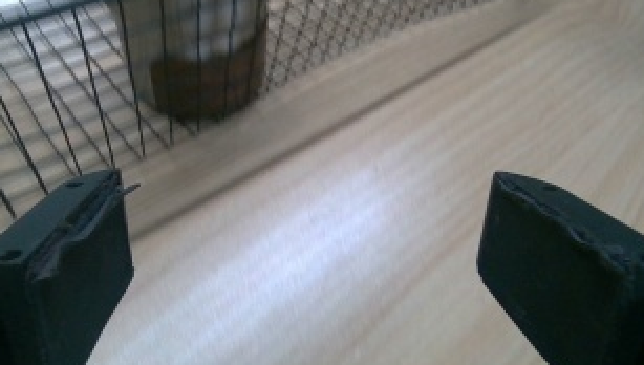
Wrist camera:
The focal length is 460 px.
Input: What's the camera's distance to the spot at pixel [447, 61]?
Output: 0.274 m.
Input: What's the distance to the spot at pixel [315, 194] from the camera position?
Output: 0.198 m.
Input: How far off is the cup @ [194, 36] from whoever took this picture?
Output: 0.172 m.
